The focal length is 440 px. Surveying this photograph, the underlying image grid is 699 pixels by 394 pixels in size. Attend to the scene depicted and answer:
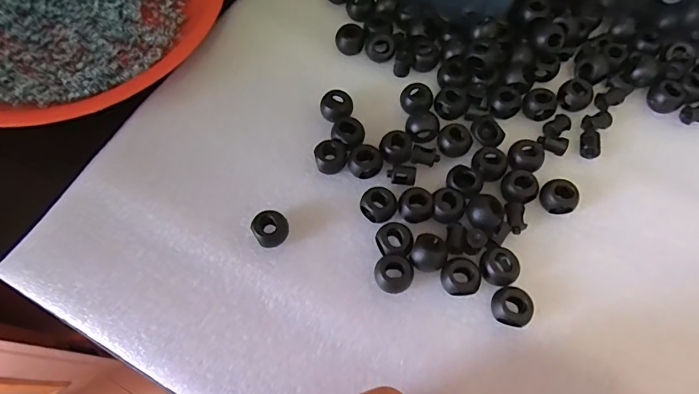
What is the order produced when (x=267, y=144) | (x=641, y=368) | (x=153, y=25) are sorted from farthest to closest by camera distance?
(x=153, y=25), (x=267, y=144), (x=641, y=368)

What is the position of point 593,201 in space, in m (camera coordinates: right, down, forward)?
(0.125, 0.002, 0.226)

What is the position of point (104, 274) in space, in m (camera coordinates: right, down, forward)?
(-0.118, 0.037, 0.213)

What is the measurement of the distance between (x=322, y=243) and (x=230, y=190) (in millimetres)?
56

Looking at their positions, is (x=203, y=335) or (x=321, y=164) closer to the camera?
(x=203, y=335)

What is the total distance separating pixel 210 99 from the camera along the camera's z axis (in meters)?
0.246

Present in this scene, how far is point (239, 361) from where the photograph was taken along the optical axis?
195mm

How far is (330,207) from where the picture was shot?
0.226 m

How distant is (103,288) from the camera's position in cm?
21.1

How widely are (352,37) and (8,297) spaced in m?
0.778

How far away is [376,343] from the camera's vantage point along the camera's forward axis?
0.199 meters

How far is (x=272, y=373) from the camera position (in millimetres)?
193

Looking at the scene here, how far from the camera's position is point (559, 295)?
208 millimetres

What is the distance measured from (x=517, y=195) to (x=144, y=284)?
186 millimetres

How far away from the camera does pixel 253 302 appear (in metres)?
0.207

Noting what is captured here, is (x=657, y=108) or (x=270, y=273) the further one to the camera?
(x=657, y=108)

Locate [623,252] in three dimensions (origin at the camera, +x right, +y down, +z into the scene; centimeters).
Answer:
(13.4, 2.7, 21.7)

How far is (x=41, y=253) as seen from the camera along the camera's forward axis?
0.724 feet

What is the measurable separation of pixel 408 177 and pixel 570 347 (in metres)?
0.108

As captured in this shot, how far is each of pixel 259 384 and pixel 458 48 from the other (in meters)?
0.204

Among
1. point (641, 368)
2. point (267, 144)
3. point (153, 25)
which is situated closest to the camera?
point (641, 368)

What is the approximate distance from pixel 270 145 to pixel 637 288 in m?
0.196
